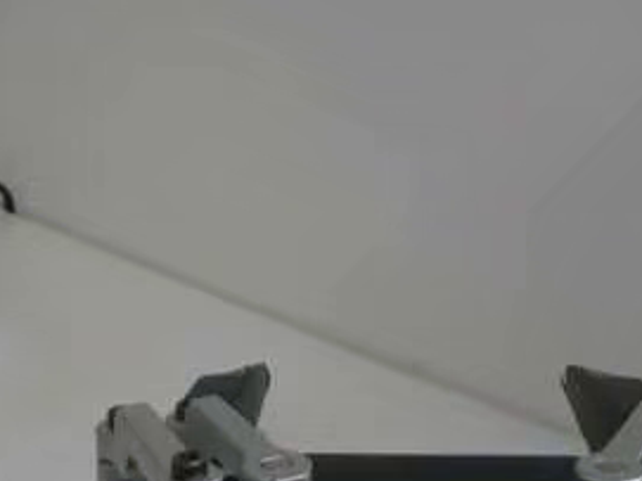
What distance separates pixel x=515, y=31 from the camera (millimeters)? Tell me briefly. Depth: 484 mm.
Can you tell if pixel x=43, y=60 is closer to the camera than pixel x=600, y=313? No
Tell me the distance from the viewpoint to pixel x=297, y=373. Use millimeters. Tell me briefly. About 522 mm.
